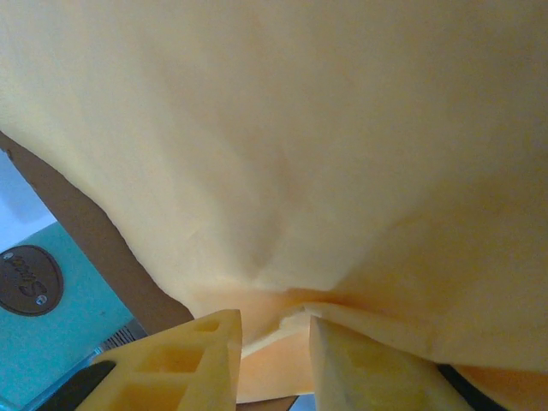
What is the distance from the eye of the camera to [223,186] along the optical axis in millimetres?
82

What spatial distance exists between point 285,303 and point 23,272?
22.0 centimetres

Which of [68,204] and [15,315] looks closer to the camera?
[68,204]

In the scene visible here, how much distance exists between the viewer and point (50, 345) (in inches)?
8.94

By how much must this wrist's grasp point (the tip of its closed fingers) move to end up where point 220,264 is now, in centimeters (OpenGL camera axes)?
(-1.7, 1.6, -0.9)

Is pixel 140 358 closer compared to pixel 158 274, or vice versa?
pixel 140 358

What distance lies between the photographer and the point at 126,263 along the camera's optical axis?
16.2cm

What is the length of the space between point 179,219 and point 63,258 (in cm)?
17.8

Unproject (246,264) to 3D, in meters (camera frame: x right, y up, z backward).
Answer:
(-0.007, -0.016, -0.094)

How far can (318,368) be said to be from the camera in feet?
0.270

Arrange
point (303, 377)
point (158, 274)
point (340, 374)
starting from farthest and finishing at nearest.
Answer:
point (158, 274)
point (303, 377)
point (340, 374)

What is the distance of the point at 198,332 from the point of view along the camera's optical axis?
0.076 metres

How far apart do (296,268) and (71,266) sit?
0.218 meters

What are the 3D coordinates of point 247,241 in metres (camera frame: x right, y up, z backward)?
(-0.006, -0.009, -0.087)

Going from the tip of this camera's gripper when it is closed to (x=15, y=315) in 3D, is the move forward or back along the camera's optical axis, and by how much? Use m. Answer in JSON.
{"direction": "forward", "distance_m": 0.122}

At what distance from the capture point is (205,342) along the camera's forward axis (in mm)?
72

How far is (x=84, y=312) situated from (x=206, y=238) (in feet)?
0.625

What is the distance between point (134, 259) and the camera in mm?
164

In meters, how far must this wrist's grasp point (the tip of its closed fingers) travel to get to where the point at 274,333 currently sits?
0.003

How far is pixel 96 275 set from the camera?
243 millimetres

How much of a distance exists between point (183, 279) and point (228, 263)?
39 mm

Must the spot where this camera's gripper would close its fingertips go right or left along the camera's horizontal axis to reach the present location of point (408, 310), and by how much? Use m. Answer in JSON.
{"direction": "right", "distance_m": 0.026}

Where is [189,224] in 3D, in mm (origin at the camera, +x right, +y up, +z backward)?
(-26, -6, -106)

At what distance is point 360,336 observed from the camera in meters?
0.074

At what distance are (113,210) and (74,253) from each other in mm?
120

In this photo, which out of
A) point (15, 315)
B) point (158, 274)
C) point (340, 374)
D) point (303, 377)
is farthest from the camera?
point (15, 315)
